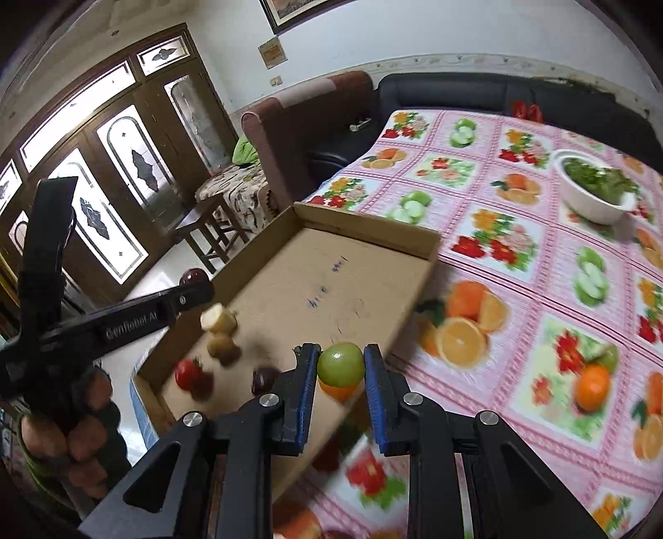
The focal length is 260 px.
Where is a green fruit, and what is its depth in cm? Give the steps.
Position in the image: (341, 364)
Edge pixels: (341, 343), (341, 387)
Span in pixels = 387 - 343 = 44 px
Physical span ≈ 2.0 cm
Depth = focal length * physical span / span in pixels = 260 * 2.0 / 44 = 11.8 cm
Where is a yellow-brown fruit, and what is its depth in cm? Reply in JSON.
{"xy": [222, 345], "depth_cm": 22.1}
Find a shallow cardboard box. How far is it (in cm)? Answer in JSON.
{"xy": [365, 236], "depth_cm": 29.0}
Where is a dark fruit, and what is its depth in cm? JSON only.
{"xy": [264, 379], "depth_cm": 18.3}
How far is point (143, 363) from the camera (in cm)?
21.3
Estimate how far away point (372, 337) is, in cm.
21.2
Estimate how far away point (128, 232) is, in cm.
209.0
